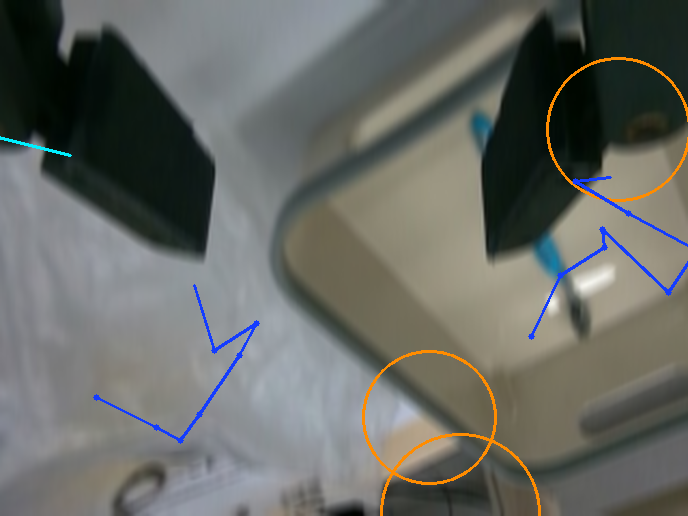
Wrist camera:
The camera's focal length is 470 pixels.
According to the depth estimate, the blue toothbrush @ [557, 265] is 28.3 cm from the camera.
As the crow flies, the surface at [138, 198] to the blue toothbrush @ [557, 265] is 26.5 cm.
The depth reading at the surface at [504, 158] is 8.1 cm.
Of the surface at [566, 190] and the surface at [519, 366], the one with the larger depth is the surface at [519, 366].
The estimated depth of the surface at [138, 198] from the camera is 7.9 cm.
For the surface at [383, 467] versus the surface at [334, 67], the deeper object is the surface at [383, 467].
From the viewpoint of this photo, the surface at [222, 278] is 30.3 cm away.
